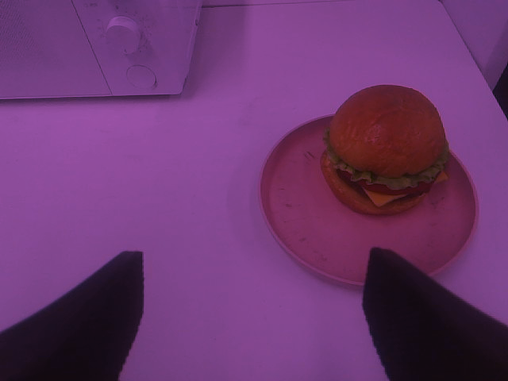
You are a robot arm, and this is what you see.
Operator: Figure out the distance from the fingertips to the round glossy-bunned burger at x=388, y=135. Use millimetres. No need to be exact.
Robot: 246 mm
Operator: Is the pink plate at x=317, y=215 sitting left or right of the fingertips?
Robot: right
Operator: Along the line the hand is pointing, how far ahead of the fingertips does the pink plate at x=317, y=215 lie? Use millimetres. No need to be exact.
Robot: 253 mm
